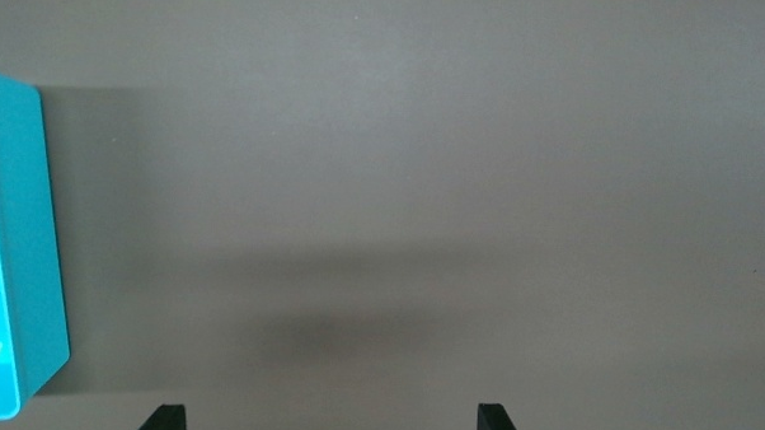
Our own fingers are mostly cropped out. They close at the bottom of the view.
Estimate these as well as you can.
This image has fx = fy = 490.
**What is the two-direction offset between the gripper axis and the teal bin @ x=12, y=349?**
Left: 310 millimeters, down: 72 millimeters

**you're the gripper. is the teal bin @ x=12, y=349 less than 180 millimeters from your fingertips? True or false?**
False

